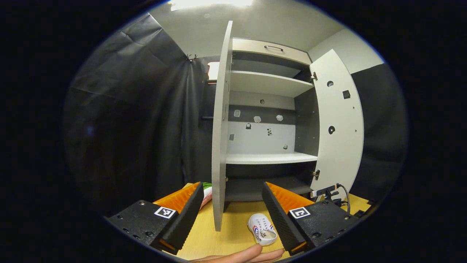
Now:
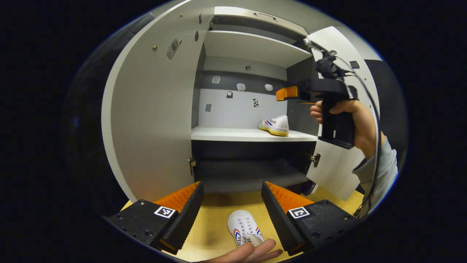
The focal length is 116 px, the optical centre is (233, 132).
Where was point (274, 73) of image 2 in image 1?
[284, 104]
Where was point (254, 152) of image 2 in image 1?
[269, 172]
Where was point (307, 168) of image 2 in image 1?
[310, 181]
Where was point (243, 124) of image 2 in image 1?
[260, 149]
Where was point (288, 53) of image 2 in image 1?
[294, 86]
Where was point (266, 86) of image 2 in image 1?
[277, 117]
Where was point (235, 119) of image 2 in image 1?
[253, 146]
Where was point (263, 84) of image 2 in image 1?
[275, 115]
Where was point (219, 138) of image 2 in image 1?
[246, 162]
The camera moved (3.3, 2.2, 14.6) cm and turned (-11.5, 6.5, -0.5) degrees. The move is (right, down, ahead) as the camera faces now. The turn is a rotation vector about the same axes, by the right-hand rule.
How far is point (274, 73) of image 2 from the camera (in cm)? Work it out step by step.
In image 1: (284, 104)
Lens distortion: too large to triangulate
Depth by eye ~ 54.8 cm
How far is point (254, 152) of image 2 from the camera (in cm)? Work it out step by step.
In image 1: (269, 172)
Lens distortion: too large to triangulate
Depth by eye ~ 59.1 cm
